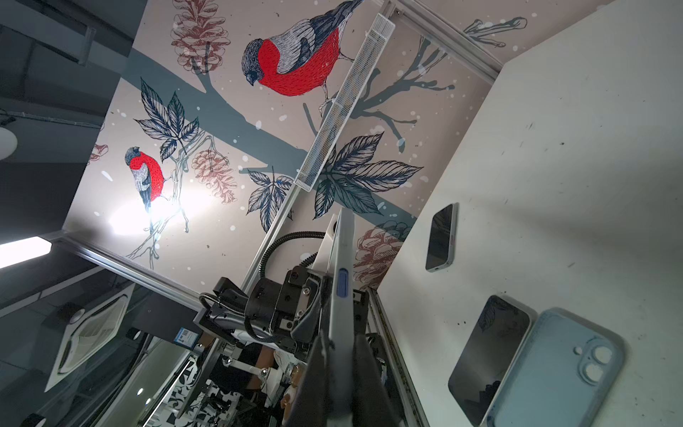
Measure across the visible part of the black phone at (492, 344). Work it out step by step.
Real span: about 15.0 cm
Edge pixels: (460, 407), (514, 302)
Span in the image = sqrt((514 - 460)^2 + (407 - 302)^2) = 118 px
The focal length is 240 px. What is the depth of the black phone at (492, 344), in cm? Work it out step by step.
Distance = focal length * real span / span in the image = 240 * 15.0 / 118 = 30.5 cm
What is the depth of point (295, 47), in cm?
69.0
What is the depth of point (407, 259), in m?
0.654
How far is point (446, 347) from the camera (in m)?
0.394
